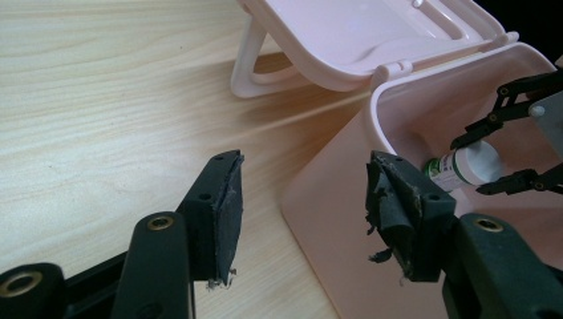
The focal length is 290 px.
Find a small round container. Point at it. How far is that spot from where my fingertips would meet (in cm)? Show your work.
Where the fingertips would meet: pixel (306, 178), depth ≈ 11.4 cm
Small round container: pixel (470, 166), depth ≈ 25.1 cm
Ahead = object depth − fingertip depth = 25.1 − 11.4 = 13.7 cm
Right of the fingertips ≈ 15.6 cm
Down from the fingertips ≈ -0.1 cm
Straight-line distance = √(ahead² + right² + down²) = √(13.7² + 15.6² + (-0.1)²) = 20.8 cm
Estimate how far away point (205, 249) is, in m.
0.073
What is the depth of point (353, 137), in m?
0.140
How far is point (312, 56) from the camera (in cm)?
14.0
